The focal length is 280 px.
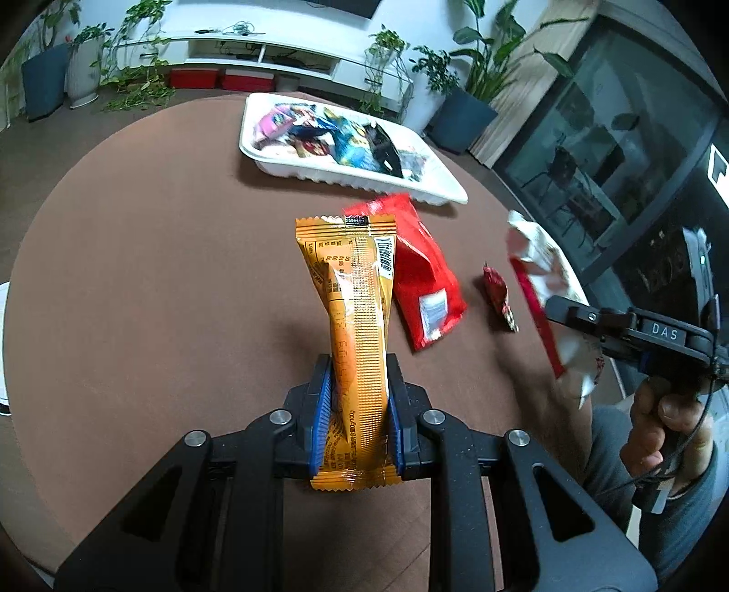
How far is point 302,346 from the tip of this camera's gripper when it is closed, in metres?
0.058

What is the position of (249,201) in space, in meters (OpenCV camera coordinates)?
(-0.094, -0.081, 0.223)

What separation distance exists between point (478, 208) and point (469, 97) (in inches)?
86.55

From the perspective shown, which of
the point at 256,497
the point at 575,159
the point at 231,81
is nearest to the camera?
the point at 256,497

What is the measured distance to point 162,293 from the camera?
0.493ft

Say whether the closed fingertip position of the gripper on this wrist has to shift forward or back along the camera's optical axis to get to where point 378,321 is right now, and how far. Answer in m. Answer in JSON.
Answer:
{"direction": "back", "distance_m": 0.028}

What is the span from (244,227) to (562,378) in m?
0.275

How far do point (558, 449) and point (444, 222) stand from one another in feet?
1.023

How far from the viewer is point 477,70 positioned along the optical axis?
175.0 cm

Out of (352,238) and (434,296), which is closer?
(352,238)

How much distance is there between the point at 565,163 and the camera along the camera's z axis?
2.224m

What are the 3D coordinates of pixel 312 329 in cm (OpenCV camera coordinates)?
(-3.0, 2.4, 18.6)

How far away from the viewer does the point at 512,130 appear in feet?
7.357

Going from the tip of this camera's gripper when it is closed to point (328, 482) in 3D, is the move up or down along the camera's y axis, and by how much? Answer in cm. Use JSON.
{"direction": "down", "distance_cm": 3.5}

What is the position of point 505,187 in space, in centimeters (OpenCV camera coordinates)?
(157.8, -112.8, 256.1)

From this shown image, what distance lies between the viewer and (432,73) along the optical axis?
5.683 feet

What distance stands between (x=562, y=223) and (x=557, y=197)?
0.297m

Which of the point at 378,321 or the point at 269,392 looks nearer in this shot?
the point at 378,321

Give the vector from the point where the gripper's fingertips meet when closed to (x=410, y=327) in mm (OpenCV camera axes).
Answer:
(40, -9, 77)

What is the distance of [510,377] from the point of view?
24.4 cm

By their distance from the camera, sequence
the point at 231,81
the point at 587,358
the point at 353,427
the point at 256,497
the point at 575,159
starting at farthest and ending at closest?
the point at 575,159, the point at 231,81, the point at 587,358, the point at 353,427, the point at 256,497

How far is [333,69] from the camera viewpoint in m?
1.602

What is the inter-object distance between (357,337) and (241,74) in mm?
2305

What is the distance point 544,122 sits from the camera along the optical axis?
7.163 ft

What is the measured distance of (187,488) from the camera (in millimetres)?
45

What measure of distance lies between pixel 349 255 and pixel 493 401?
20.3cm

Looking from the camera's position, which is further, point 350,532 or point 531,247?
point 531,247
